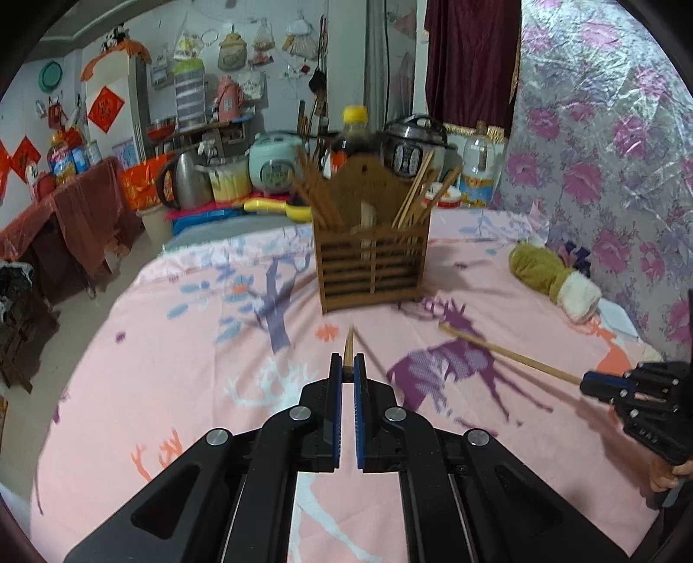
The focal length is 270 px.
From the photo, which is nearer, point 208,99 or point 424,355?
point 424,355

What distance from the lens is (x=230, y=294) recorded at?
0.389 meters

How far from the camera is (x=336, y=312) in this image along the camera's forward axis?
1.166ft

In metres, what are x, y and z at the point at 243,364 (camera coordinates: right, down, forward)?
(-0.118, 0.078, 0.277)

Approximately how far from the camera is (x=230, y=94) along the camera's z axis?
1.375m

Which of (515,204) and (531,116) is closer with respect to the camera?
(531,116)

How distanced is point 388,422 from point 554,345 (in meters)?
0.347

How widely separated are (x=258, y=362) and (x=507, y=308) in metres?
0.353

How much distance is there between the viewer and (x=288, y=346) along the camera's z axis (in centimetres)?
30.3

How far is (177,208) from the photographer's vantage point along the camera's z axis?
0.815 metres

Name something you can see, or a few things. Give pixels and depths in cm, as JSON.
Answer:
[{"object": "pink deer-print bedsheet", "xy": [173, 347], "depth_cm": 29.4}, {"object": "brown slatted utensil holder", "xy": [373, 264], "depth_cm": 33.2}]

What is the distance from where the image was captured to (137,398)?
22.2 cm

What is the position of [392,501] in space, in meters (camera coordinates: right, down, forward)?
(0.035, 0.164, 0.163)

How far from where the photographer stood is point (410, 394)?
0.820 feet

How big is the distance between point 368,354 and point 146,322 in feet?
1.135

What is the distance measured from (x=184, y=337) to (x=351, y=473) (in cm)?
27.2

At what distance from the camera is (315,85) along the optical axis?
5.572ft

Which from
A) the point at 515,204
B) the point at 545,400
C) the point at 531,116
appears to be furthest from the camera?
the point at 515,204
